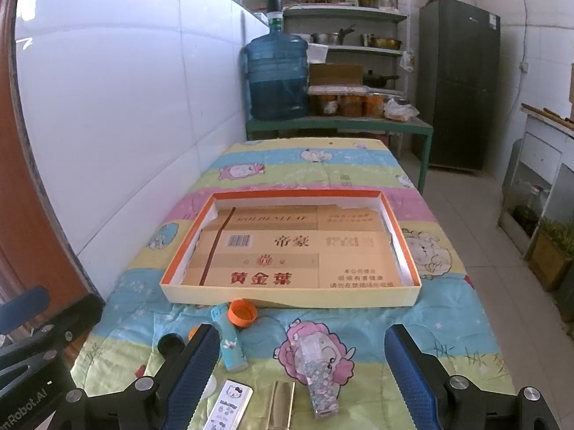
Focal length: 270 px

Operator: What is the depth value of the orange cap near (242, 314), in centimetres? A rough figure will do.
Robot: 28 cm
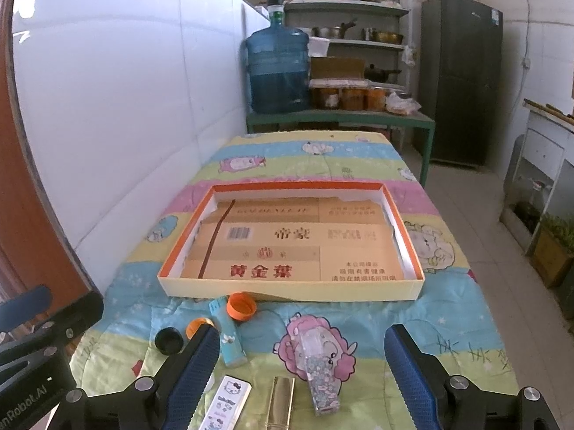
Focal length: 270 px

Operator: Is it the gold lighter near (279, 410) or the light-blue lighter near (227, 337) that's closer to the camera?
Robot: The gold lighter
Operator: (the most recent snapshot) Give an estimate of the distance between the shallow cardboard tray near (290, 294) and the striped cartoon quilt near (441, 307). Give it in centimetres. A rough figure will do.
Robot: 17 cm
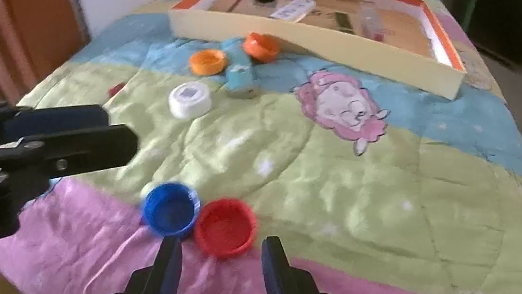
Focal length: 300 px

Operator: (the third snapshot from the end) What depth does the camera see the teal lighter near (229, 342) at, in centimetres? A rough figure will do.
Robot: 25 cm
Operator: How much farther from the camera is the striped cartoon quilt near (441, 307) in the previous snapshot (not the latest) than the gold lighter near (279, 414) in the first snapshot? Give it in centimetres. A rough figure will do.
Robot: 7 cm
